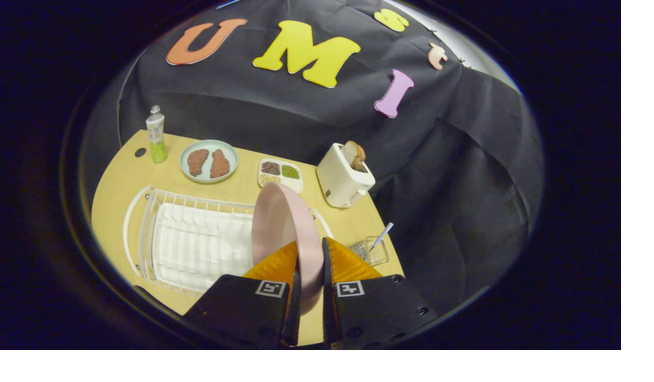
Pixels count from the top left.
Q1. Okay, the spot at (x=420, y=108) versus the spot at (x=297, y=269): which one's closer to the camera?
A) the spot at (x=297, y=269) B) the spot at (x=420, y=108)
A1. A) the spot at (x=297, y=269)

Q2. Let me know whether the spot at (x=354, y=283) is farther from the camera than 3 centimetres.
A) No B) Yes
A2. B) Yes

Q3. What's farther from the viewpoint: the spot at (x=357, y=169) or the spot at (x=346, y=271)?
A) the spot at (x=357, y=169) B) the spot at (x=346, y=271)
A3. A) the spot at (x=357, y=169)

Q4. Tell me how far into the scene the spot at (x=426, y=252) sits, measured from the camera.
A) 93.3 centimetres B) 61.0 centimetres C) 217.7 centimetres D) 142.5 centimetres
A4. B) 61.0 centimetres

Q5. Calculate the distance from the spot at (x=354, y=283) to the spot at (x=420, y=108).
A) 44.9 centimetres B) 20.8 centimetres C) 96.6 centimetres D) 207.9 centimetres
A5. C) 96.6 centimetres

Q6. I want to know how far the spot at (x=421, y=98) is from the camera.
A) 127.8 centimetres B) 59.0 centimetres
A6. B) 59.0 centimetres

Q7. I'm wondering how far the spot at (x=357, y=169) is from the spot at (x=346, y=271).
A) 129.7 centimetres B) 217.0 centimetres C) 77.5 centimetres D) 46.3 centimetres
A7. D) 46.3 centimetres

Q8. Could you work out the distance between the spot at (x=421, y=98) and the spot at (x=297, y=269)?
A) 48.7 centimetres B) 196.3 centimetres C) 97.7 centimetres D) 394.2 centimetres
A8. C) 97.7 centimetres

